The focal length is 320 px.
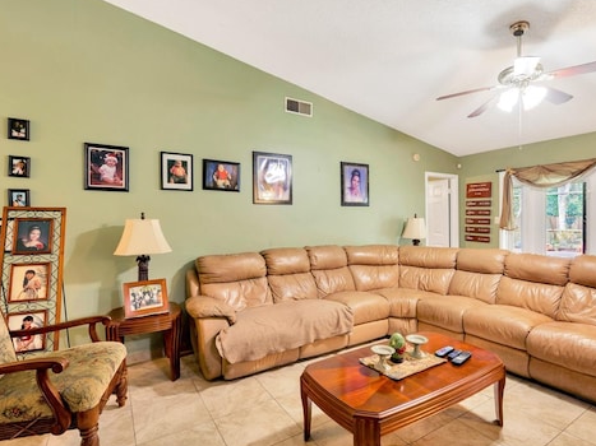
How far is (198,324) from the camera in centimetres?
266

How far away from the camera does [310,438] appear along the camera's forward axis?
6.41 ft

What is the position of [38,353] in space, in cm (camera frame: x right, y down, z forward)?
(-192, 97, 255)

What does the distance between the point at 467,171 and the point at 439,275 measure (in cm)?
236

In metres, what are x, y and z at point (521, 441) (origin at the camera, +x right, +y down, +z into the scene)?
(1.32, 1.29, 1.84)

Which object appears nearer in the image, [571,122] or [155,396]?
[155,396]

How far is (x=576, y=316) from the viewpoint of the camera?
2660mm

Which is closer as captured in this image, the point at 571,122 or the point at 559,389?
the point at 559,389

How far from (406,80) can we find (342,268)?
228 cm

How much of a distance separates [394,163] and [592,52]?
8.36ft

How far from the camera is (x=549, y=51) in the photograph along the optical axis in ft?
8.46

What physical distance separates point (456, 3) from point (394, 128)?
102 inches

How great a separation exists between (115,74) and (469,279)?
13.6 feet

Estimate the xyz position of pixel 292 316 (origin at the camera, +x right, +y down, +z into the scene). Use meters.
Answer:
(-0.03, 0.83, 2.87)

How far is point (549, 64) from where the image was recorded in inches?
108

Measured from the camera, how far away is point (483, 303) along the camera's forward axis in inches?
124

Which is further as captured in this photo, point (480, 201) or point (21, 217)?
point (480, 201)

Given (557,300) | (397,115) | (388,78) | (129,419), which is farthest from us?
(397,115)

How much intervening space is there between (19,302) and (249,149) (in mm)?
2371

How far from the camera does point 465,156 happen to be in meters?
5.29

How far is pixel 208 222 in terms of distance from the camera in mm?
3487

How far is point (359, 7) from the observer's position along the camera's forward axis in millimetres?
2436

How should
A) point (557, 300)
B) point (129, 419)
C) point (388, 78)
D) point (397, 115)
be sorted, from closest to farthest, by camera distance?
point (129, 419) → point (557, 300) → point (388, 78) → point (397, 115)
